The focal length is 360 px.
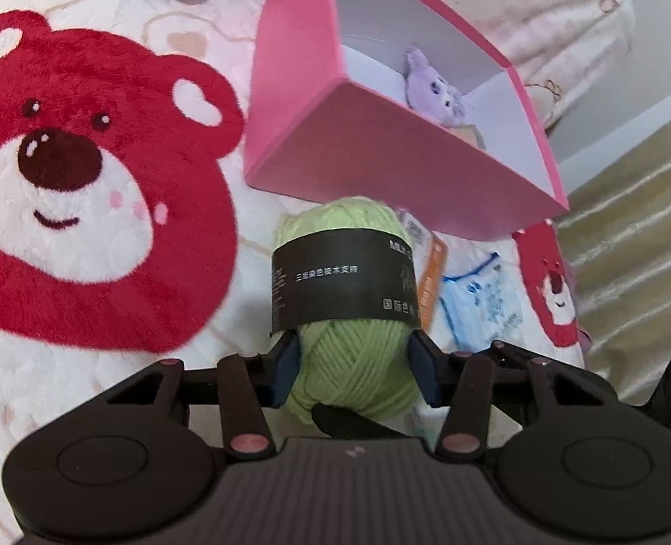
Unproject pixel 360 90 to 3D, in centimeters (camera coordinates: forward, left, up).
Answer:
(14.5, -1.0, 8.0)

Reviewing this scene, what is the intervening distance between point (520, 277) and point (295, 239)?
0.359m

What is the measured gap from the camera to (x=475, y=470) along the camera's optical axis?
0.054 m

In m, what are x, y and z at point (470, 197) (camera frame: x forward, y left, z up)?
(0.264, -0.104, 0.058)

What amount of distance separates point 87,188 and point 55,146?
0.115 feet

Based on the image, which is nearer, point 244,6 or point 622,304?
point 244,6

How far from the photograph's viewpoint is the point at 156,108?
0.194 meters

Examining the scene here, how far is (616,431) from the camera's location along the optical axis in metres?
0.054

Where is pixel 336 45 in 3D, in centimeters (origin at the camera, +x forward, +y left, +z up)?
(14.4, 0.1, 10.4)

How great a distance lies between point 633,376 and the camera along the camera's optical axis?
2.025 feet

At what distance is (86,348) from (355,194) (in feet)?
0.628

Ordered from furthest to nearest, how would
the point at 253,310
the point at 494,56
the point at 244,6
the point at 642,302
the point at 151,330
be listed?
the point at 642,302, the point at 494,56, the point at 244,6, the point at 253,310, the point at 151,330

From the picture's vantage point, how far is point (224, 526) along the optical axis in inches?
1.71

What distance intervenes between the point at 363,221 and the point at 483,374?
76 millimetres

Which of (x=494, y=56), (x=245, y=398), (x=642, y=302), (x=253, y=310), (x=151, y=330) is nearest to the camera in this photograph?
(x=245, y=398)

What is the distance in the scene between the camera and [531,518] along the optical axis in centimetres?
4.2

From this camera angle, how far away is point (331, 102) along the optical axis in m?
0.153

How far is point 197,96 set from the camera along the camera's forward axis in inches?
8.51

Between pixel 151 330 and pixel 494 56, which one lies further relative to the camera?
pixel 494 56

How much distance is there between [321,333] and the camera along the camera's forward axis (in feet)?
0.437

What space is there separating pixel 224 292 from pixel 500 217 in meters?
0.252

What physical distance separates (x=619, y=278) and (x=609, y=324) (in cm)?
11.5

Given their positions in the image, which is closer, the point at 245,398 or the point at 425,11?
the point at 245,398
